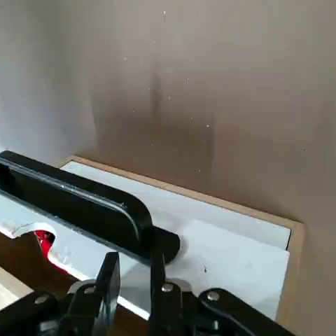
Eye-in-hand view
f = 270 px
Question: how far is the black handle at pixel <76, 204> from the surface at <88, 103> in real life
(in cm) Number only.
Answer: 19.1

Question: For my depth test, please say which of the black handle at pixel <76, 204> and the surface at <116, 31> is the farther object.
Answer: surface at <116, 31>

Question: Let me check the distance from the surface at <247, 322> to the car at pixel <43, 243>. (in cm) Number only.
Answer: 21.4

Question: In this picture, how far from the camera is the car at pixel <43, 243>, in cm? Number only.
Answer: 24.7

